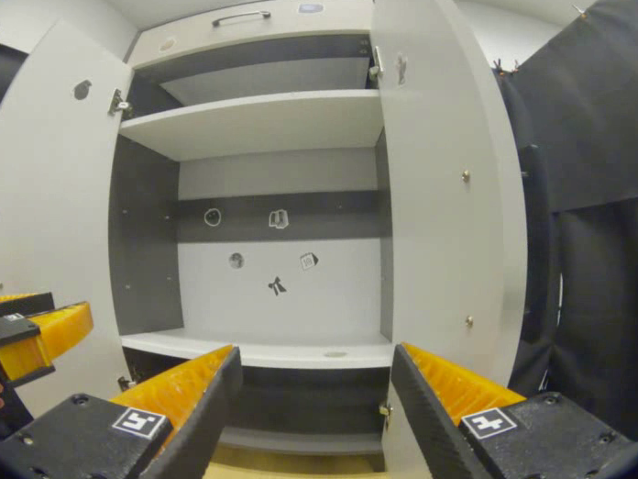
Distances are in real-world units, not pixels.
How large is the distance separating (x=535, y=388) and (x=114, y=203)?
1574 millimetres

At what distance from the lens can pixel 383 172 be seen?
0.567 m

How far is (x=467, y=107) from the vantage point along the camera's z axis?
0.142 metres

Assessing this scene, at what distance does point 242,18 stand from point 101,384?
2.698ft

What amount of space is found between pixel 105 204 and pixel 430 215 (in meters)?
0.524

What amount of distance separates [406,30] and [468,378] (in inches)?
12.68

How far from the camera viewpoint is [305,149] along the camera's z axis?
0.681 meters

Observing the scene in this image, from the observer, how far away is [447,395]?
9.3 cm

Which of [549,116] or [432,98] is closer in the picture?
[432,98]

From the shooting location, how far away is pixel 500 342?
0.119 metres

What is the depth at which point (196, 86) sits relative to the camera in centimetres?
53.8

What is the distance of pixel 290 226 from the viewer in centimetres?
69.8

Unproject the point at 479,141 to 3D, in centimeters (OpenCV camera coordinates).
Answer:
(8.8, -6.0, 13.5)

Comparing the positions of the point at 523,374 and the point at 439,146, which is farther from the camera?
the point at 523,374

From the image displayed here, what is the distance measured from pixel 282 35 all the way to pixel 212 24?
16.4cm

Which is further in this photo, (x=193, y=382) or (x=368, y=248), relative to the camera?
(x=368, y=248)

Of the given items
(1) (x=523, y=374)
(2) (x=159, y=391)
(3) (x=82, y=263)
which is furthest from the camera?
(1) (x=523, y=374)

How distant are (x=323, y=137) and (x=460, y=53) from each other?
18.05 inches

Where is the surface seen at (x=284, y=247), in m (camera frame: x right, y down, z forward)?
(-0.083, 0.021, 0.702)

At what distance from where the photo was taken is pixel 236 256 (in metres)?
0.710

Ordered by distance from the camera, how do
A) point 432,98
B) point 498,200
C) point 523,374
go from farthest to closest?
point 523,374 → point 432,98 → point 498,200

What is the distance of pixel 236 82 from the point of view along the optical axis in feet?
1.775

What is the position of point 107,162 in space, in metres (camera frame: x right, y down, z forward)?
(-0.388, -0.159, 0.419)
